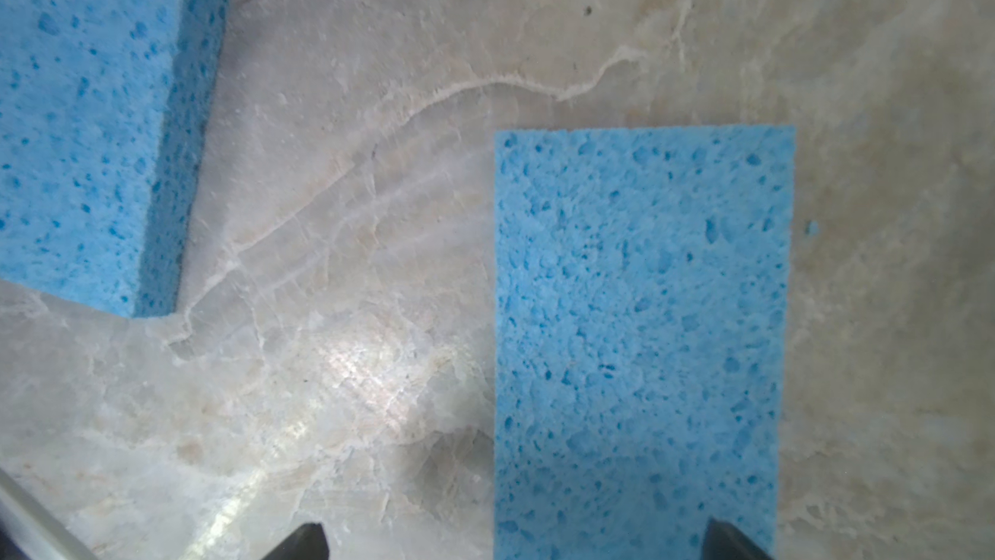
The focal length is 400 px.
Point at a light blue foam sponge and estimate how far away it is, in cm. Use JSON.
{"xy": [645, 220], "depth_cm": 10.3}
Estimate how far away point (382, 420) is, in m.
0.13
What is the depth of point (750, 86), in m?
0.11
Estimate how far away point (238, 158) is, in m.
0.12
